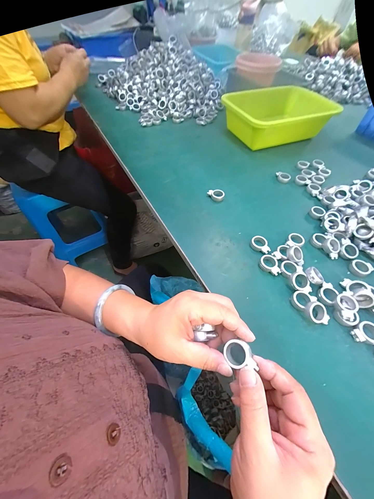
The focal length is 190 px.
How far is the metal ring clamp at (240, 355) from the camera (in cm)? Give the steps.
Endpoints: (225, 343), (257, 371)
True size ~ 4.1 cm
Apparent size = sqrt((257 - 225)**2 + (371 - 343)**2) = 43 px
Depth = focal length * true size / apparent size = 190 * 4.1 / 43 = 18.1 cm
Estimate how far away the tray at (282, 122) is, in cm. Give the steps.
Endpoints: (226, 123), (342, 107)
True size ~ 32.3 cm
Apparent size = sqrt((342 - 226)**2 + (123 - 107)**2) = 117 px
Depth = focal length * true size / apparent size = 190 * 32.3 / 117 = 52.5 cm
